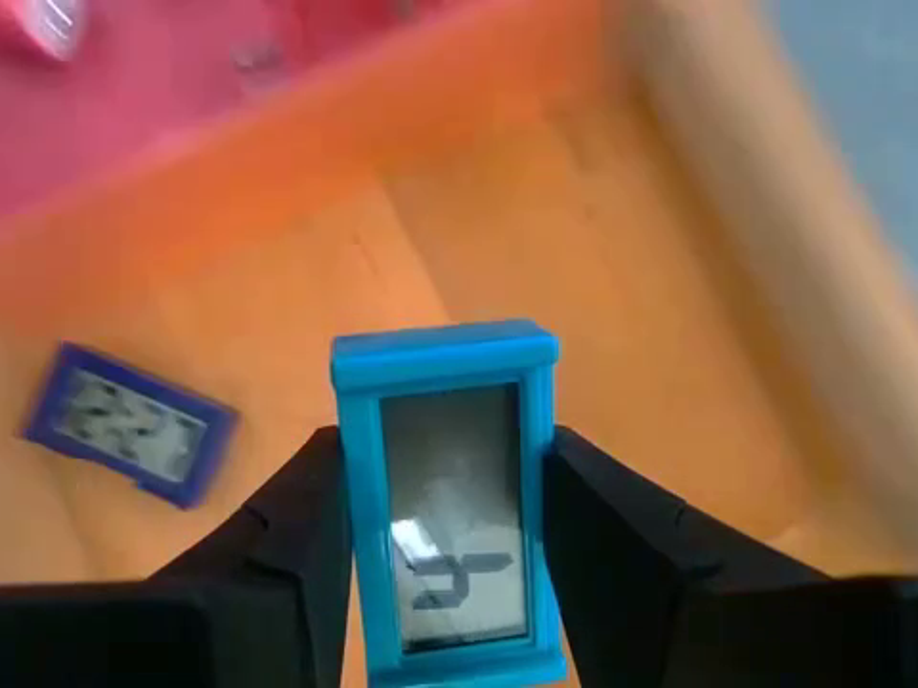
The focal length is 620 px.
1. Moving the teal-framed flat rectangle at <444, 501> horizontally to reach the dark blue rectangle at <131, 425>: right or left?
left
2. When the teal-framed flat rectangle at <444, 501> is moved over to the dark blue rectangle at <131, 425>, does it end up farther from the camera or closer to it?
farther
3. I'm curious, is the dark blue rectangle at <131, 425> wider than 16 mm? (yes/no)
Yes
